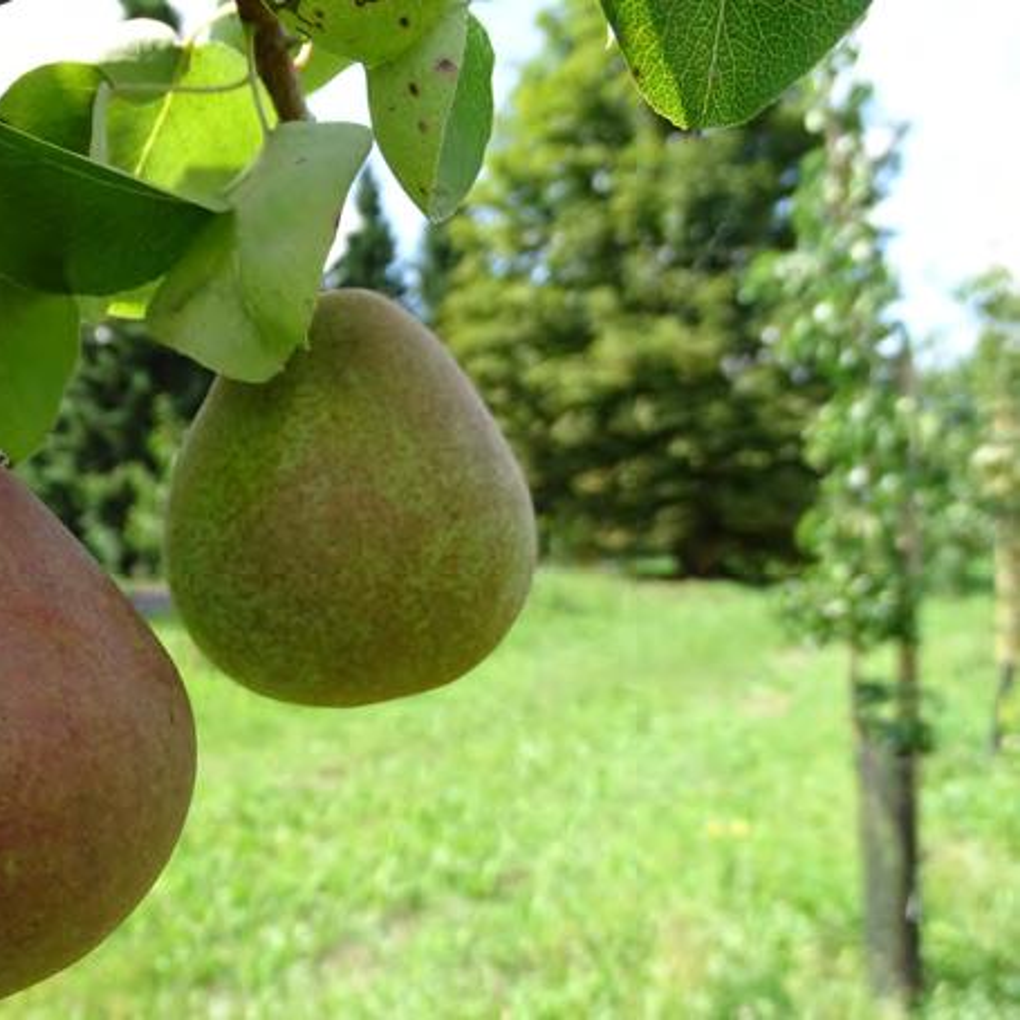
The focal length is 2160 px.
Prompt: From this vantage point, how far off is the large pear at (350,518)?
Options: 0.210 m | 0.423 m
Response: 0.423 m

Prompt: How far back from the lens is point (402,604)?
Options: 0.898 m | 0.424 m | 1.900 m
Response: 0.424 m

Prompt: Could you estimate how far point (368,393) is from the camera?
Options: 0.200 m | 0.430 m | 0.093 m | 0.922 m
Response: 0.430 m

